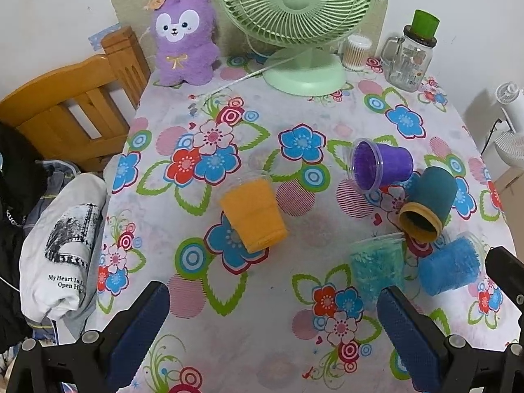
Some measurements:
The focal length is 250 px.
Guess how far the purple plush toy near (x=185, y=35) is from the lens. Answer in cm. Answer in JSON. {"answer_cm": 37.3}
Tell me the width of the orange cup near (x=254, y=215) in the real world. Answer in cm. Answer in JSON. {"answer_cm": 6.1}
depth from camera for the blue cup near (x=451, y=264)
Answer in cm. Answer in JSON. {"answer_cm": 25.3}
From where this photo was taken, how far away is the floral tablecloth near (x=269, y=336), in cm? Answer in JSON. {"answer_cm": 28.1}
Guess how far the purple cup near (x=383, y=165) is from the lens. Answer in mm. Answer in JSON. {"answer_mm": 298}
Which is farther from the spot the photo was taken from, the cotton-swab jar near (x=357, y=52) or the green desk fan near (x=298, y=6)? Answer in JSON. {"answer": "cotton-swab jar"}
